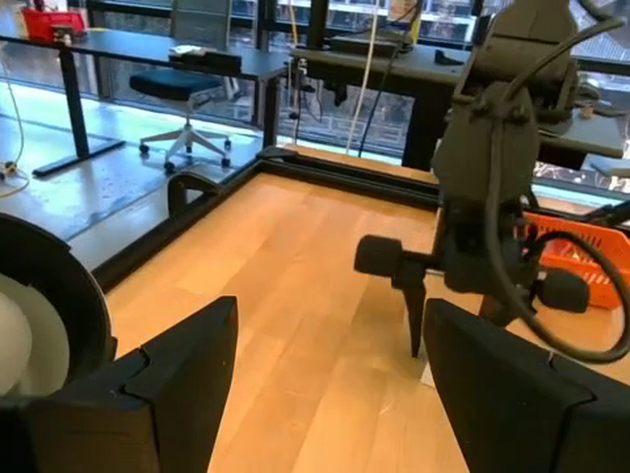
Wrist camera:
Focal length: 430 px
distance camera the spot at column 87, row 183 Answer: Somewhere near 260.3 centimeters.
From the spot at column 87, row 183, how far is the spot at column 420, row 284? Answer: Just about 273.5 centimeters.
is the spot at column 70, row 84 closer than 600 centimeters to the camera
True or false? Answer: true
